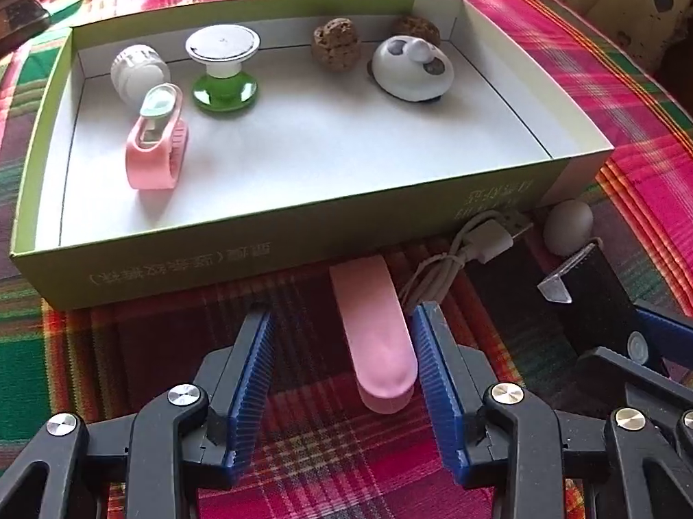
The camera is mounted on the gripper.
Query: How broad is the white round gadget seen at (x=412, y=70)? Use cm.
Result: about 4 cm
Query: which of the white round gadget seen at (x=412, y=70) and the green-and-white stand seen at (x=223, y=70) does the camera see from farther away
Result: the white round gadget
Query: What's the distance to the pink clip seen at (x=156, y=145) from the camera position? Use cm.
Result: about 15 cm
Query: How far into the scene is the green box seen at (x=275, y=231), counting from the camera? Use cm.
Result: about 12 cm
